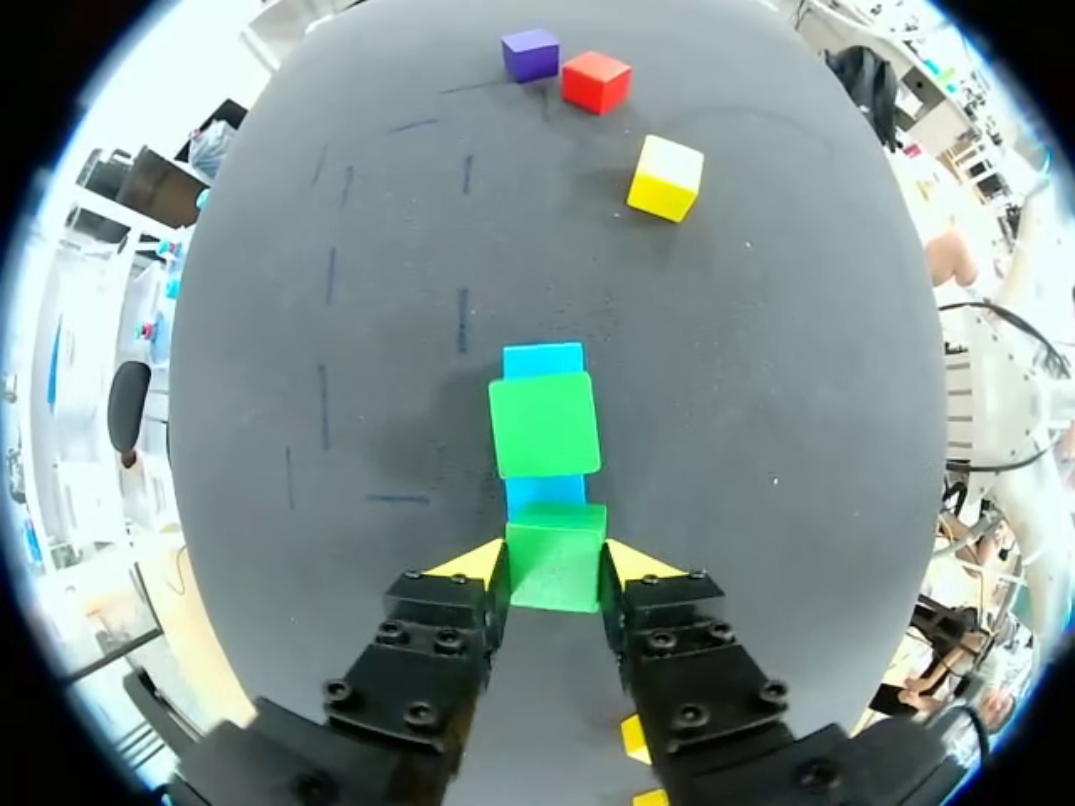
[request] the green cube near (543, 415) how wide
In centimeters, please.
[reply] Somewhere near 2.9 centimeters.
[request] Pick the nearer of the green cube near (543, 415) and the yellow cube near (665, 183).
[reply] The closer one is the green cube.
